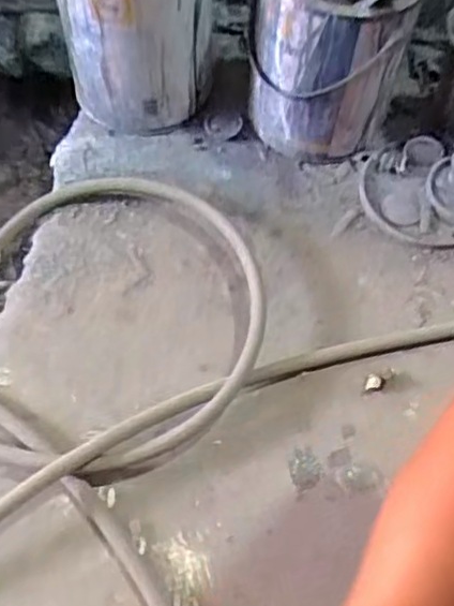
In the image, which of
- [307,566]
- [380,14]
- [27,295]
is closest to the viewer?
[307,566]

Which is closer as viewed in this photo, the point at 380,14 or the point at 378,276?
the point at 380,14

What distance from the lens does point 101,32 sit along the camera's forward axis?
2.396 feet

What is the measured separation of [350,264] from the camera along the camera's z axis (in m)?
0.754

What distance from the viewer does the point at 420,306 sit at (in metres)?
0.729

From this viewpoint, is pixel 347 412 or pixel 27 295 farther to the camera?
pixel 27 295

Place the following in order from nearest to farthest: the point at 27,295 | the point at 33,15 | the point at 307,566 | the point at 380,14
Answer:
the point at 307,566, the point at 380,14, the point at 27,295, the point at 33,15

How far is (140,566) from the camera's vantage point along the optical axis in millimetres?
587

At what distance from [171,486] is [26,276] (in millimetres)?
278

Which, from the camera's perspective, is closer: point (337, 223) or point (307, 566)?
point (307, 566)

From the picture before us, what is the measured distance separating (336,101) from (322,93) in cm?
1.9

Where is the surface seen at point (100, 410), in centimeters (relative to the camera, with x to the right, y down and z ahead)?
(-11.8, 10.0, 65.4)

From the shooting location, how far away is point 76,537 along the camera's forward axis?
0.600 meters

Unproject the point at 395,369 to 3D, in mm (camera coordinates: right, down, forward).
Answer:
(166, 66, 688)

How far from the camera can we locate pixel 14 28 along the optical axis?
99.9cm

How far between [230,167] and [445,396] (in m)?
0.355

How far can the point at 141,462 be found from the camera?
62.3cm

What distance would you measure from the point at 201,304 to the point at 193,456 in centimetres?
16.6

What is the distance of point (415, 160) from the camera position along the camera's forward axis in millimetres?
813

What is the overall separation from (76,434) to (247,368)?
0.167 metres

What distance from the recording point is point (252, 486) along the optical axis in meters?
0.624

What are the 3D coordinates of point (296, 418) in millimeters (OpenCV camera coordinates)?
(65, 109, 658)

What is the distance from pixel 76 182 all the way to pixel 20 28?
340 millimetres
